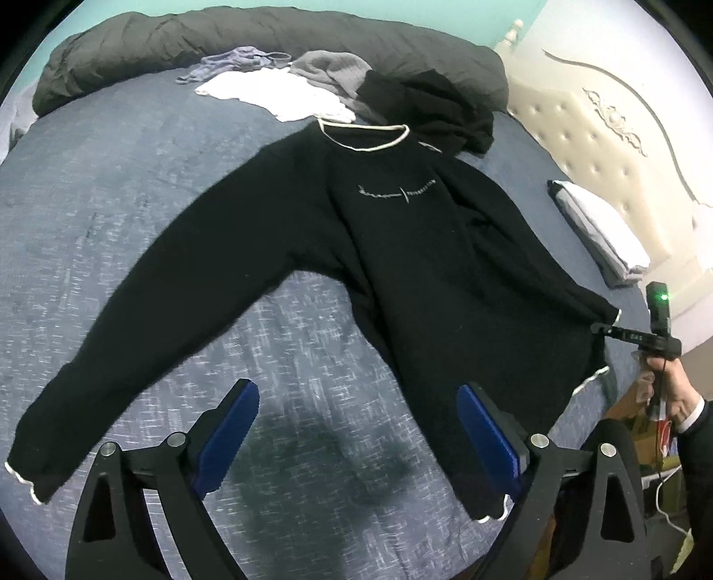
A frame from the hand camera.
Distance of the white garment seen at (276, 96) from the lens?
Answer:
16.7 inches
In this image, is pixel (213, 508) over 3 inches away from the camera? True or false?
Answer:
true
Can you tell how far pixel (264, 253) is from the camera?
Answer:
10.2 inches
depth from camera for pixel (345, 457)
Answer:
8.3 inches
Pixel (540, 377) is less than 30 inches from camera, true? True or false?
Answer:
true
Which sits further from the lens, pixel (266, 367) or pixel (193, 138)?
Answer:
pixel (193, 138)
